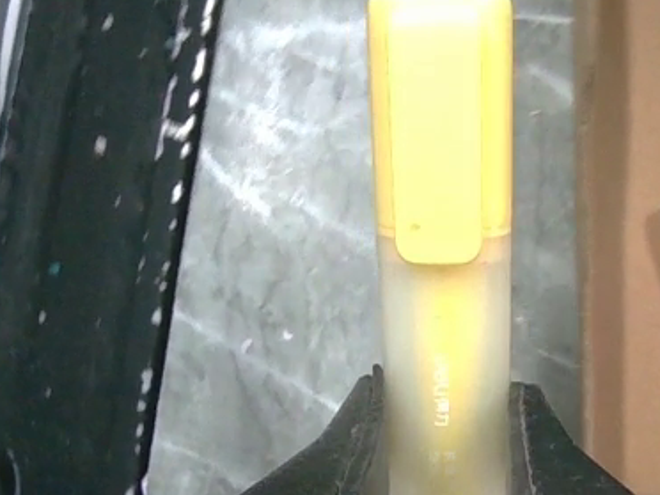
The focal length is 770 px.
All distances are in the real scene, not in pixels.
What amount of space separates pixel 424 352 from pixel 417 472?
2.4 cm

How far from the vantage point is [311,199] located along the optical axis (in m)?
0.260

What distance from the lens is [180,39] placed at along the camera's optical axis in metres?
0.276

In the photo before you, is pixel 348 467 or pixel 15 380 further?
pixel 15 380

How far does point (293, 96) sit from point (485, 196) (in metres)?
0.151

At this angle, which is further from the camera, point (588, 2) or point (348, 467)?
point (588, 2)

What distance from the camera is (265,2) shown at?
272 millimetres

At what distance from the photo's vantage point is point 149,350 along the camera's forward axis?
0.863ft

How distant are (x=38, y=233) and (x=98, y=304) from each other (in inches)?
1.20

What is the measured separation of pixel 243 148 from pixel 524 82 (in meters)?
0.095

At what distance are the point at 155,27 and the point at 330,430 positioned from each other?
0.198 meters

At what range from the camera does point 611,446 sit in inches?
9.00

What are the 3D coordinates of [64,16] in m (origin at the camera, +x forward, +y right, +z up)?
(0.282, -0.085, 0.075)

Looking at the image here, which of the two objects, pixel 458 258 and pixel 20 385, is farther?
pixel 20 385

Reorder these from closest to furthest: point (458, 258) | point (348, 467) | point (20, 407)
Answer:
point (348, 467) → point (458, 258) → point (20, 407)

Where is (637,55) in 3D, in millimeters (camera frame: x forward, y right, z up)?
(243, 100, 64)

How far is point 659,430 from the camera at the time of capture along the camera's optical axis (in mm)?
226

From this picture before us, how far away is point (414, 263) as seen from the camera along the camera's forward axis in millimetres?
130

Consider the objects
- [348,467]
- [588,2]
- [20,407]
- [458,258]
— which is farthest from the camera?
[20,407]

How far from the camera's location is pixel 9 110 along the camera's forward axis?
280 millimetres

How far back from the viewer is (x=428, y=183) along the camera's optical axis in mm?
126

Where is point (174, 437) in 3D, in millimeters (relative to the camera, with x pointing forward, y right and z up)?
(258, -49, -61)

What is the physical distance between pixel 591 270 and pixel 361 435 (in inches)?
5.75
